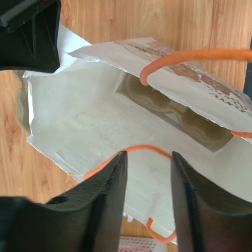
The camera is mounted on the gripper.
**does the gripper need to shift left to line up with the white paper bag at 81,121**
yep

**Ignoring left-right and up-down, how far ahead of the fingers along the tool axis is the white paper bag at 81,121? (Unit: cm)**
The white paper bag at 81,121: 10.9 cm.

